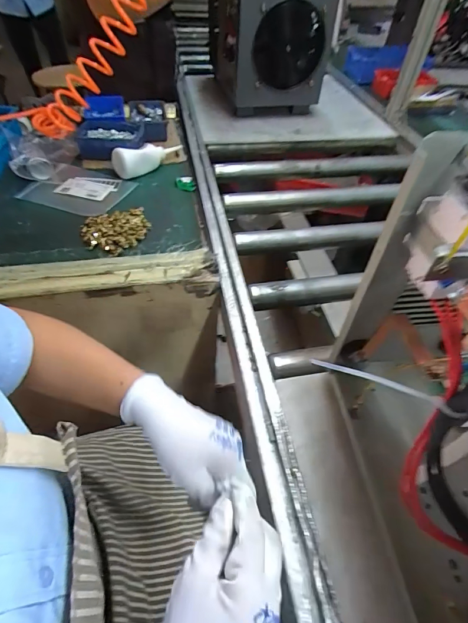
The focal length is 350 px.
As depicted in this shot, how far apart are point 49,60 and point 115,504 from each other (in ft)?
8.92

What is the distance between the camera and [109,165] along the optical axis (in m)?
0.81

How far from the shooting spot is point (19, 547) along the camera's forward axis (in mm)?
226

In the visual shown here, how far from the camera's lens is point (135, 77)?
1108mm

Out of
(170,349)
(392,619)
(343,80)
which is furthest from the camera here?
(343,80)

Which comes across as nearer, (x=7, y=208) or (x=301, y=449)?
(x=301, y=449)

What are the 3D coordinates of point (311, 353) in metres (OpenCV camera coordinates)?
(0.116, 0.062, 0.517)

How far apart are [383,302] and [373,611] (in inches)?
11.41

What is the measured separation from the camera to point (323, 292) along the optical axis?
62.2 centimetres

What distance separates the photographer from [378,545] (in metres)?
0.34

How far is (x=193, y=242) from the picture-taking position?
62.7cm

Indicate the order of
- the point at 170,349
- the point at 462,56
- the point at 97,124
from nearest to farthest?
the point at 170,349, the point at 97,124, the point at 462,56

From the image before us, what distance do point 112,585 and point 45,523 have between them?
0.24m

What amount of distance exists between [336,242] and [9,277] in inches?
24.20

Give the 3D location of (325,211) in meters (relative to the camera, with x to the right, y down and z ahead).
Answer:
(0.302, -0.331, 1.145)

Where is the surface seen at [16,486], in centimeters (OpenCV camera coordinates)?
(-15.4, 12.3, 24.4)

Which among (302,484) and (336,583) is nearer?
(336,583)

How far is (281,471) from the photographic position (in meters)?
0.40

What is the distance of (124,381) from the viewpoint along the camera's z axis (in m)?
0.33

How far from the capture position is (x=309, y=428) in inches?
16.57

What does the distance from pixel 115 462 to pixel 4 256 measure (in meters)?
0.40

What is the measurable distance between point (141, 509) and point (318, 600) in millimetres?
290
